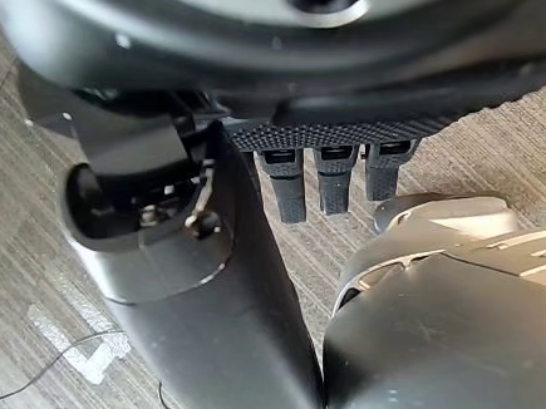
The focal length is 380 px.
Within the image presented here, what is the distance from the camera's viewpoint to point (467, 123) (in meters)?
0.602

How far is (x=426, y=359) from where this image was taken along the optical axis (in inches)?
3.98

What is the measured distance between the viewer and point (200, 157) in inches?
2.46

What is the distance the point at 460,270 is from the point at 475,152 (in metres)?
0.530

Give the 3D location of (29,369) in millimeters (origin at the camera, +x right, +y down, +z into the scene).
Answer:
(-573, 389, 872)

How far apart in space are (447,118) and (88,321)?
0.888 metres

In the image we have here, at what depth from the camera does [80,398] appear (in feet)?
2.712

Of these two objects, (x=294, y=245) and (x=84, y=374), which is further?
(x=84, y=374)

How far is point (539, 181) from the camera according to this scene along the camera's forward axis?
0.581 metres

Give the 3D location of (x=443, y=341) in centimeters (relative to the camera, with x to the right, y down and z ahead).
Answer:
(5.0, 4.1, 10.6)

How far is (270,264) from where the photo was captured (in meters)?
0.072

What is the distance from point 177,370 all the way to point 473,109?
70 mm

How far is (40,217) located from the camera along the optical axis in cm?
82.3

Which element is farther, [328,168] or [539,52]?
[328,168]

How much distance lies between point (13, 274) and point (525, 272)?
1005 millimetres

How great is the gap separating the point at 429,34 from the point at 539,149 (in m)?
0.663

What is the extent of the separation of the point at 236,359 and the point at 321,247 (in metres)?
0.574

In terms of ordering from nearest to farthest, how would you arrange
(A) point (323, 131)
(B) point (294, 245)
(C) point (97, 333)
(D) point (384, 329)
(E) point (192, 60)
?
(E) point (192, 60), (A) point (323, 131), (D) point (384, 329), (B) point (294, 245), (C) point (97, 333)

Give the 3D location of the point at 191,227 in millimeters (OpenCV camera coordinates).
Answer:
(-12, 4, 56)

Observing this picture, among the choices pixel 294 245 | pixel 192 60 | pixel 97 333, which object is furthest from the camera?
pixel 97 333

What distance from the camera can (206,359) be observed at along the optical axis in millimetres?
67

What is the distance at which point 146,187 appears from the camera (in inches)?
2.45

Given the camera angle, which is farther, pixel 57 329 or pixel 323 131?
pixel 57 329
